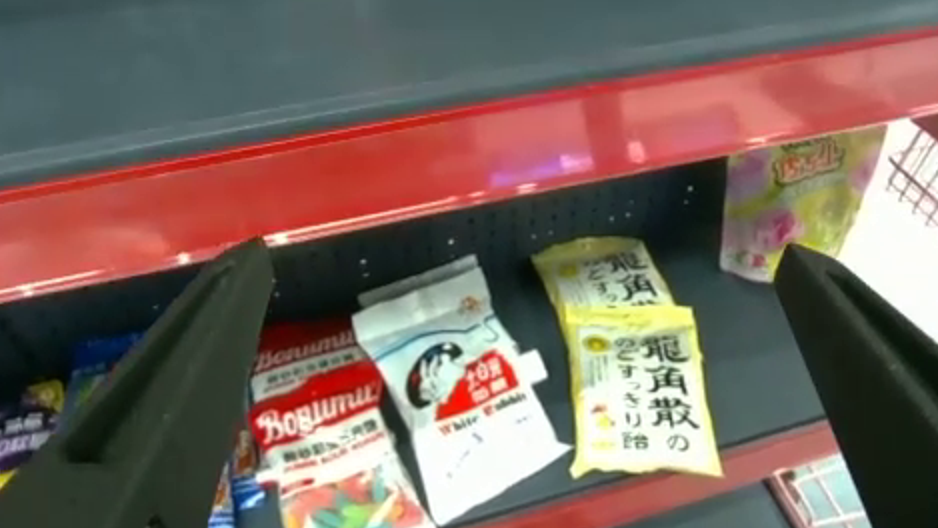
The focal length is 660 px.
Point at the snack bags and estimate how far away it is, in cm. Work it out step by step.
Position in the image: (641, 393)
Edge pixels: (575, 392), (703, 390)
Size in the image = √((703 − 575)² + (392 − 390)²) = 128 px
True size ≈ 12.2 cm
Depth = focal length × true size ÷ size in the image = 660 × 12.2 ÷ 128 = 62.9 cm
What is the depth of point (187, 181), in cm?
24.8
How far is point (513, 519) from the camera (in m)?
0.580
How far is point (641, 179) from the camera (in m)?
0.740
